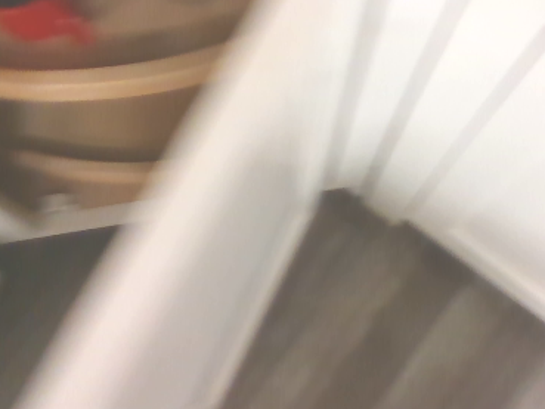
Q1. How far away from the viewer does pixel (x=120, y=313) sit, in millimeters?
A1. 323

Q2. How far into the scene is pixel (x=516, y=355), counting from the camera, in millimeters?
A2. 1098

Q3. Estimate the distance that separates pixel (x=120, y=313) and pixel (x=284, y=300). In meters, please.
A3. 0.798

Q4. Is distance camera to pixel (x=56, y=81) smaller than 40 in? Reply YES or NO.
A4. YES.

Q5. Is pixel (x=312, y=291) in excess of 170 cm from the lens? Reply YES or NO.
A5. NO.

